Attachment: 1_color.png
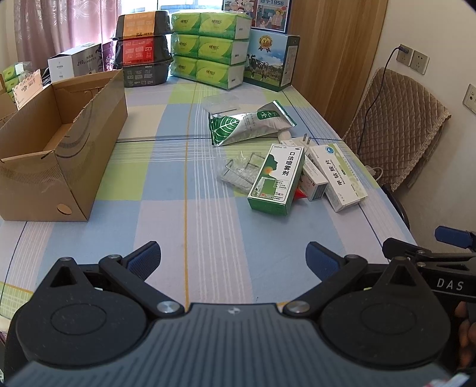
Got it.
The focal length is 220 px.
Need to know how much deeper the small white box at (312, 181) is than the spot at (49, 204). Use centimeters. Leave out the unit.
9.7

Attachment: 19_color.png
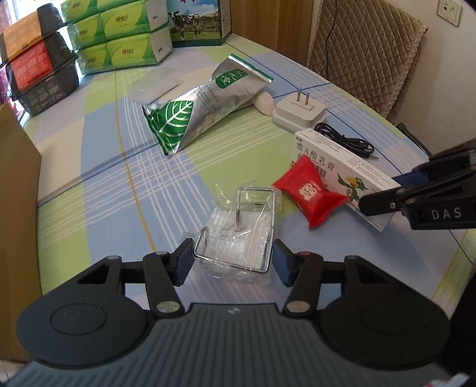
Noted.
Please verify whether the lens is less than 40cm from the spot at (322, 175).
Yes

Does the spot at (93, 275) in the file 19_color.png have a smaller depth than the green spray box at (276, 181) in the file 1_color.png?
Yes

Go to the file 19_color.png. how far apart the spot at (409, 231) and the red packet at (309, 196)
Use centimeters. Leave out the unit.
13.3

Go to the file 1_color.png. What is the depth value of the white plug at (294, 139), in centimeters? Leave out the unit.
43.8

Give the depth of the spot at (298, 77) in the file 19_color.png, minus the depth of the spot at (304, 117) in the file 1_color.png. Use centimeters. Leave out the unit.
-20.5

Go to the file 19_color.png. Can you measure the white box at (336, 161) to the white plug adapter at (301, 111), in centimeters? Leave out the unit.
10.6

